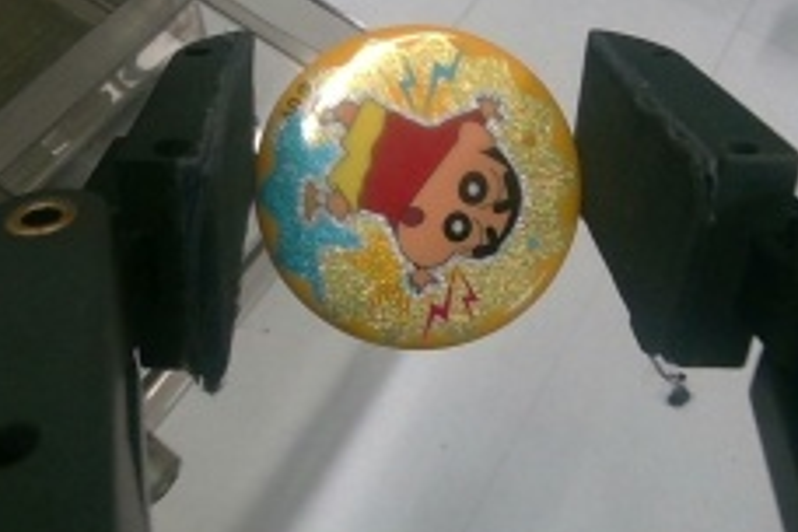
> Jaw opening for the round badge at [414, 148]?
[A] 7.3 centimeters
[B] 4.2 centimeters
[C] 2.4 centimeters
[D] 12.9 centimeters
B
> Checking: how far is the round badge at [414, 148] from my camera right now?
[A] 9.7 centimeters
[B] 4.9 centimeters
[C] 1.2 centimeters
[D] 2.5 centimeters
A
